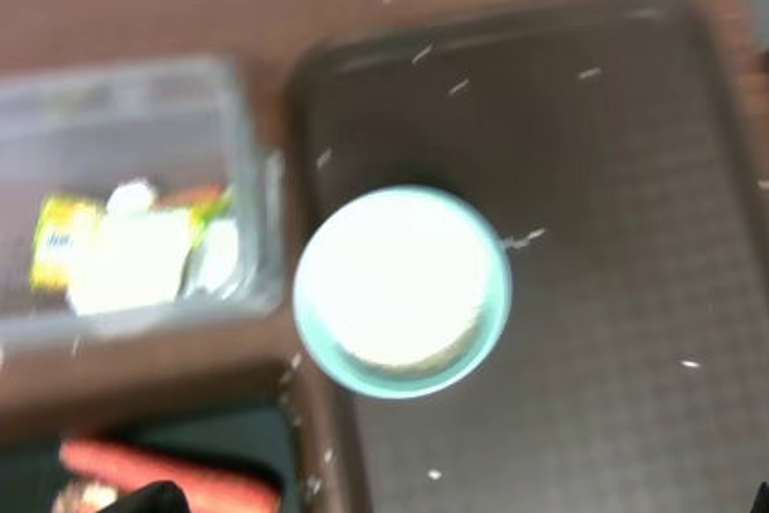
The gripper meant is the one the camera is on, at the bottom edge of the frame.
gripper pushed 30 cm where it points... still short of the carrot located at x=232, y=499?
nope
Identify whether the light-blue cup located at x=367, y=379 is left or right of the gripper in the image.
left
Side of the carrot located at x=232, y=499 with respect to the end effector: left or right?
left
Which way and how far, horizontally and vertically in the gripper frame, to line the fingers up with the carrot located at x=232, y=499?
left: 13.8 cm / down: 18.0 cm
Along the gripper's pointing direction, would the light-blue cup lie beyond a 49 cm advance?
nope
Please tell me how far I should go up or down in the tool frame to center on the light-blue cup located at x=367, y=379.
down: 12.5 cm
